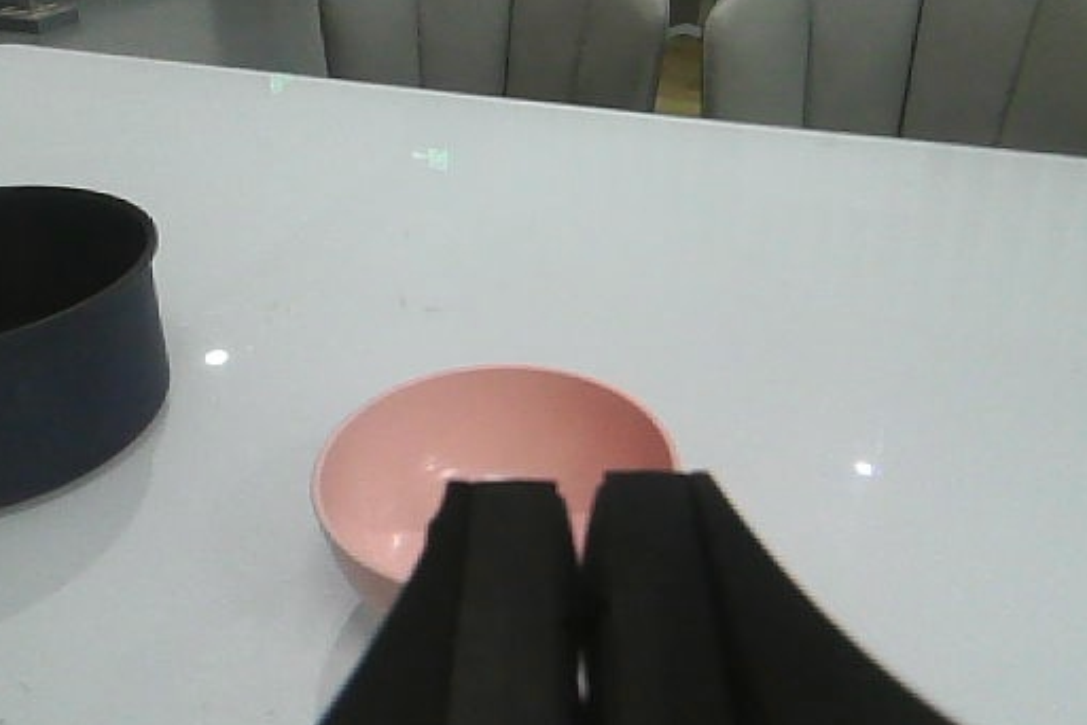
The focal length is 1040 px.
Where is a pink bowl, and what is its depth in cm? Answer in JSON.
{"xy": [479, 422], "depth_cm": 43.7}
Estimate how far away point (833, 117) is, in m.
1.292
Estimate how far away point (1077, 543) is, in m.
0.440
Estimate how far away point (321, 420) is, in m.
0.509
